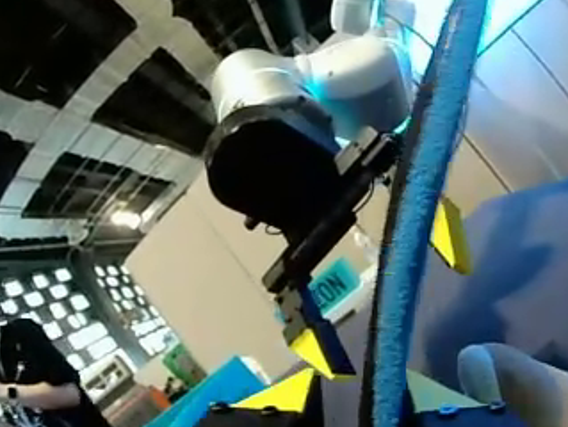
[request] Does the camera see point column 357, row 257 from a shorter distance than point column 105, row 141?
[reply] yes
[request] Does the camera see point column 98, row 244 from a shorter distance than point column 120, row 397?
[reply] no
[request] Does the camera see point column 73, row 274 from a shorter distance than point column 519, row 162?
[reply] no
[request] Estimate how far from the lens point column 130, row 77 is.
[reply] 589 cm
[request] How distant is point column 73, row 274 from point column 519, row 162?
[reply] 853 cm
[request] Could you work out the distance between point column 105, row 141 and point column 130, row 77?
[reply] 131 cm
